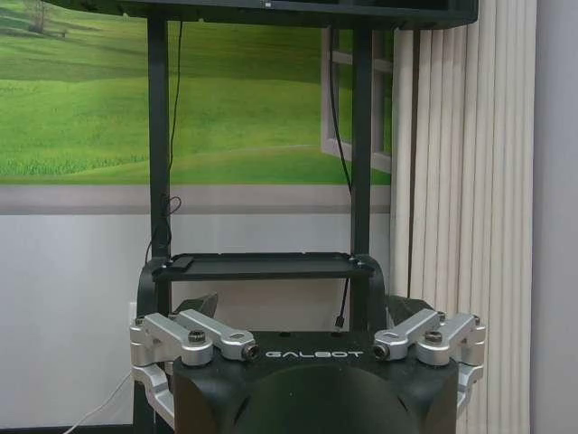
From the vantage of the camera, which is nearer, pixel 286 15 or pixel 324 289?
pixel 286 15

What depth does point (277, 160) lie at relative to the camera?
102.0 centimetres

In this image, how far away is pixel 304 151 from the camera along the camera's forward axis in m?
1.02

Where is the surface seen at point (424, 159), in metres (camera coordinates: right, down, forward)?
(0.358, -0.158, 0.907)

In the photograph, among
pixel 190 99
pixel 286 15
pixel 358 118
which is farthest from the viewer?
pixel 190 99

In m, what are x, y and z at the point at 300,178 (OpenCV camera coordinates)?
(0.045, -0.123, 1.028)

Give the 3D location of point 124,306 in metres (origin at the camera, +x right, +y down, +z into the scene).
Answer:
(-0.468, 0.248, 1.027)

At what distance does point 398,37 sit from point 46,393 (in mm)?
1414

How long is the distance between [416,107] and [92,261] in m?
0.99

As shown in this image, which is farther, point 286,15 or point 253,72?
point 253,72

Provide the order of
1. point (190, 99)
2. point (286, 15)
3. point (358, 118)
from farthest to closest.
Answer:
point (190, 99), point (358, 118), point (286, 15)

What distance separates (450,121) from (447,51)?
17.7 centimetres

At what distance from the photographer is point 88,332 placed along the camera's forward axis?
102.7cm

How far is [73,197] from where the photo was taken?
994 millimetres

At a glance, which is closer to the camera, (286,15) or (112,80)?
(286,15)

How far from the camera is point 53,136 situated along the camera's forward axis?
0.98 meters

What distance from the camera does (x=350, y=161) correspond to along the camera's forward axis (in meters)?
1.03

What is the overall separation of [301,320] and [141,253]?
0.51m

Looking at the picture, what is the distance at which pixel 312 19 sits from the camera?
31.45 inches

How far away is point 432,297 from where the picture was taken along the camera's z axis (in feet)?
3.03

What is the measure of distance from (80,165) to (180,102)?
330 millimetres

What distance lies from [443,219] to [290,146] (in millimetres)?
462

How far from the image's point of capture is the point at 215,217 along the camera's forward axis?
1.02 metres
